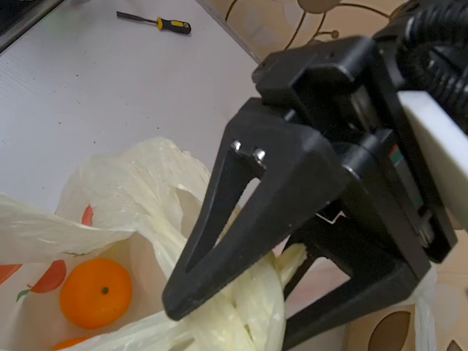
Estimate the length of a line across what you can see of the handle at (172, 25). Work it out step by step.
Actual span ~ 6.2 cm
Edges: (156, 22), (191, 29)
Span in the image = sqrt((191 - 156)**2 + (29 - 22)**2) = 36 px
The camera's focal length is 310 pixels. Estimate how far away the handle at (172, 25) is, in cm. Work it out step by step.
Distance = focal length * actual span / span in the image = 310 * 6.2 / 36 = 53.4 cm
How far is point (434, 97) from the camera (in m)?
0.096
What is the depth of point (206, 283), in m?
0.111
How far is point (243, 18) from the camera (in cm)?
68.1
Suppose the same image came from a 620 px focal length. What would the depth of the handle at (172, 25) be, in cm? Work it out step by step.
Distance = focal length * actual span / span in the image = 620 * 6.2 / 36 = 106.8 cm
